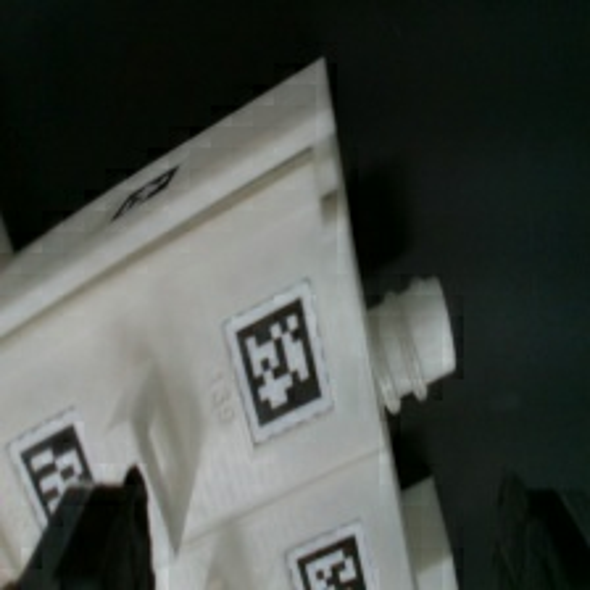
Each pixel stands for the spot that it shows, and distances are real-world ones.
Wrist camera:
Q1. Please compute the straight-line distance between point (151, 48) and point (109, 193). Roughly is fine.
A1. 4 centimetres.

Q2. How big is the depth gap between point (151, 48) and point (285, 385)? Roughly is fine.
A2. 3 centimetres.

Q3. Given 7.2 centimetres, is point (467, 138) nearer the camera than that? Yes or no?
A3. No.

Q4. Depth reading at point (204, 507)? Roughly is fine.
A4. 13 centimetres.

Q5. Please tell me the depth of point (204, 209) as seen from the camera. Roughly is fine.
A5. 11 centimetres.

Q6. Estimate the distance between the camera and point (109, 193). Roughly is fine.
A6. 16 centimetres.

